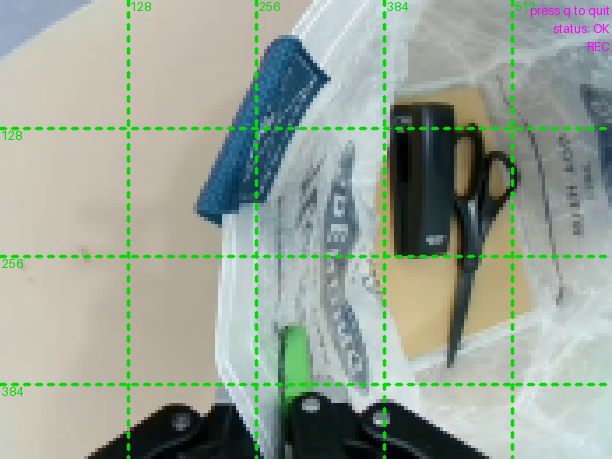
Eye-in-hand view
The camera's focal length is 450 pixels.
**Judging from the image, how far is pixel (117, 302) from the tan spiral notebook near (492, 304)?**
approximately 31.7 centimetres

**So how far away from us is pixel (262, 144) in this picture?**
approximately 10.0 centimetres

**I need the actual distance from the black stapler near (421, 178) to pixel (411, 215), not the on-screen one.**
approximately 2.7 centimetres

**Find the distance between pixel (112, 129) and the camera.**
approximately 32.7 centimetres

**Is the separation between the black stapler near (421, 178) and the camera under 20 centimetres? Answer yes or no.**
no

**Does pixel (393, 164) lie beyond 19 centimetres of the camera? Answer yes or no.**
yes

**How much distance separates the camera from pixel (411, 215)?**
approximately 31.8 centimetres

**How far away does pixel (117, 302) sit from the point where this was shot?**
approximately 32.8 centimetres

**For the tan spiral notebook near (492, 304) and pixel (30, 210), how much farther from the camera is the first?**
approximately 5.9 centimetres

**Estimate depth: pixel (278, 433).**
approximately 10.4 centimetres

